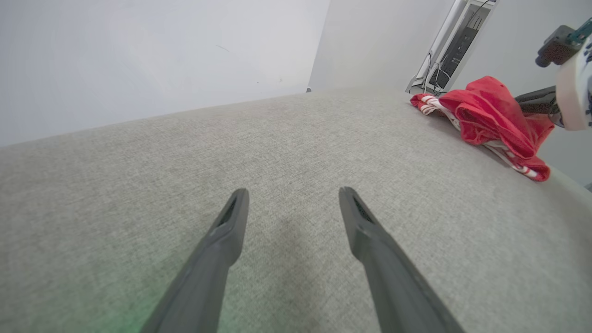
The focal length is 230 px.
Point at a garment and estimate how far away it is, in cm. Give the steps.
Pixel: (490, 110)
Endpoints: (475, 145), (510, 93)
Span in pixels = √((510 − 475)² + (145 − 93)²) = 63 px
True span ≈ 8.4 cm
Distance from the camera = focal length × true span ÷ span in pixels = 230 × 8.4 ÷ 63 = 30.7 cm
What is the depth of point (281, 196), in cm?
14.0
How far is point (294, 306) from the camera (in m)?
0.092
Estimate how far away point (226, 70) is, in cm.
42.3
